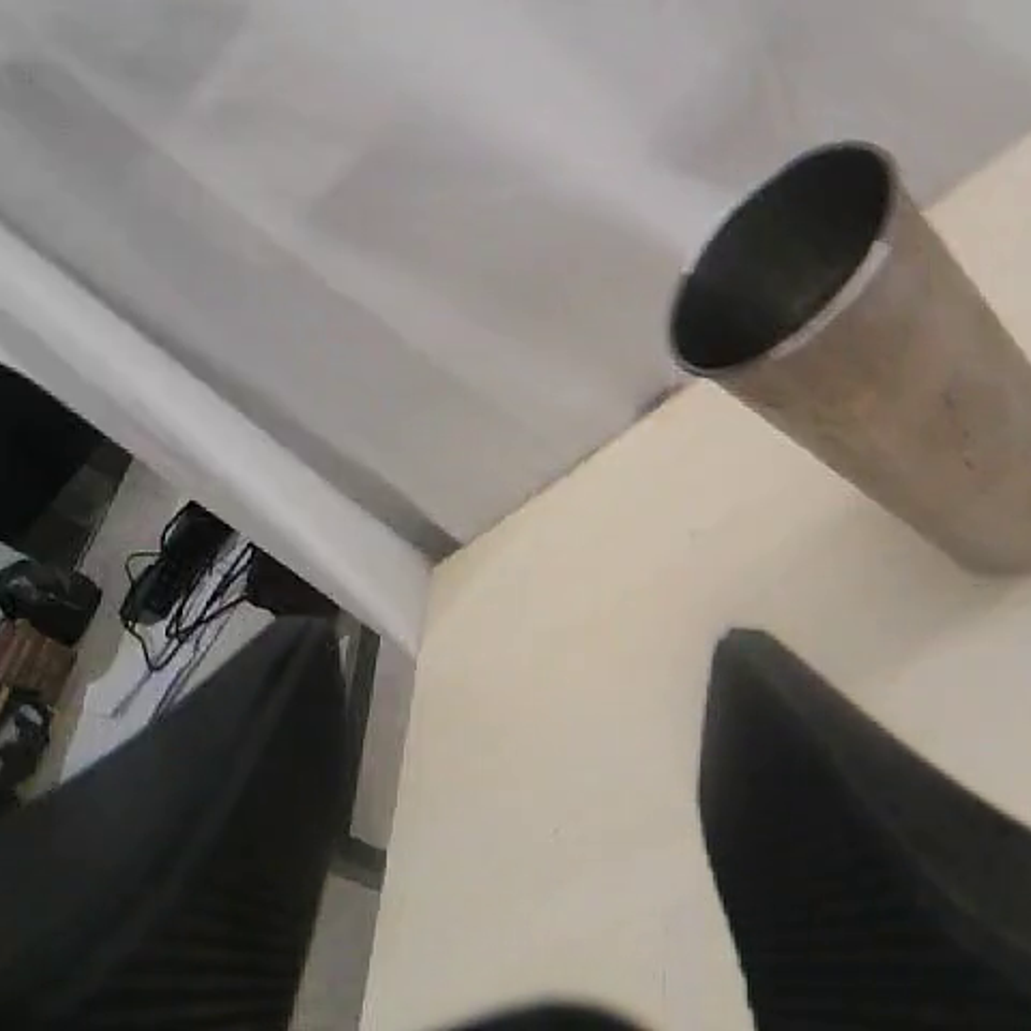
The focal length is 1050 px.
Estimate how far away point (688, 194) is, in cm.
53.0
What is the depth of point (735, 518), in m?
0.531
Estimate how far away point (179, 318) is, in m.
0.573
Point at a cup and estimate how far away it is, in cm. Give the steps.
Location: (888, 353)
Edges: (835, 471), (970, 280)
Span in pixels = √((970 − 835)² + (471 − 280)²) = 234 px
Actual span ≈ 7.1 cm
Depth = focal length × actual span / span in pixels = 1050 × 7.1 / 234 = 31.9 cm
